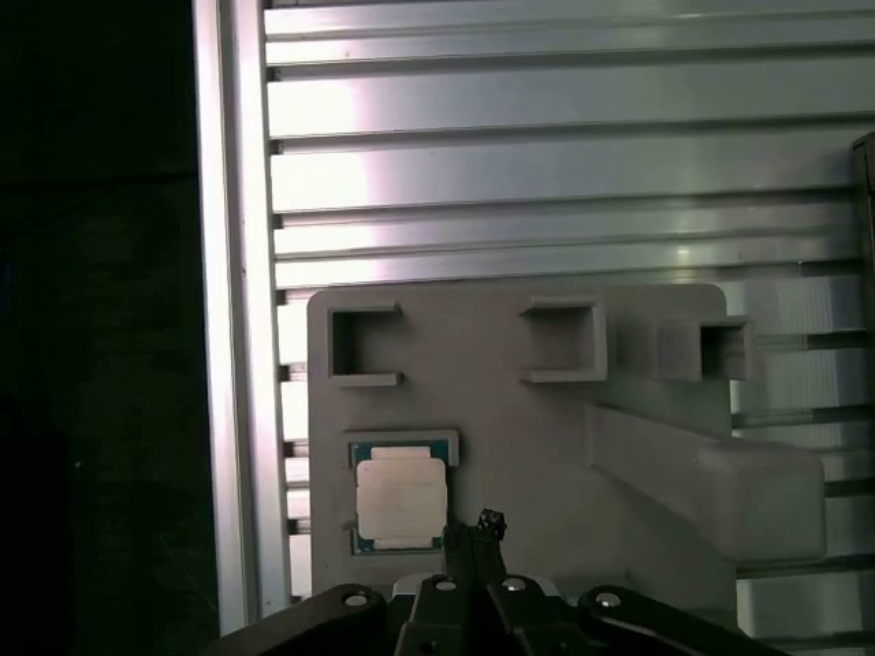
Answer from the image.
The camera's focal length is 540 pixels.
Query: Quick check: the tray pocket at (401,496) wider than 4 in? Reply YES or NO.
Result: NO
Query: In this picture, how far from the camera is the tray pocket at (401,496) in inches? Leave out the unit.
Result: 10.2
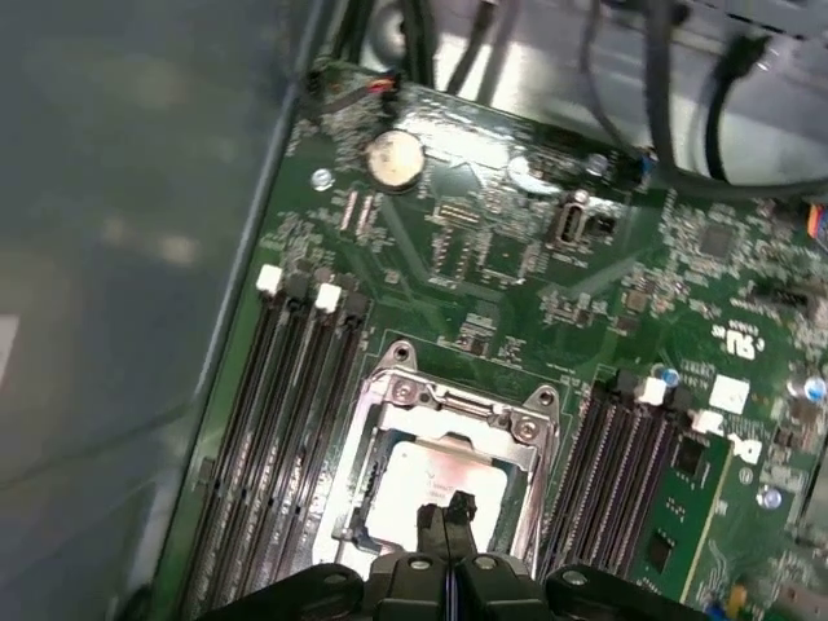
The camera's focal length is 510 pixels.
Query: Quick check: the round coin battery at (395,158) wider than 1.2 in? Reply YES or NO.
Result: NO
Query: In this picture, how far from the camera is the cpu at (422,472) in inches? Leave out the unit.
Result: 7.2
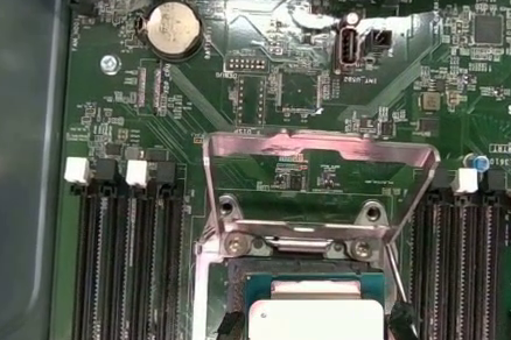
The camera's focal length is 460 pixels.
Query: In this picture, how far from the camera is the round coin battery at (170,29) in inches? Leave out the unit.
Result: 6.8
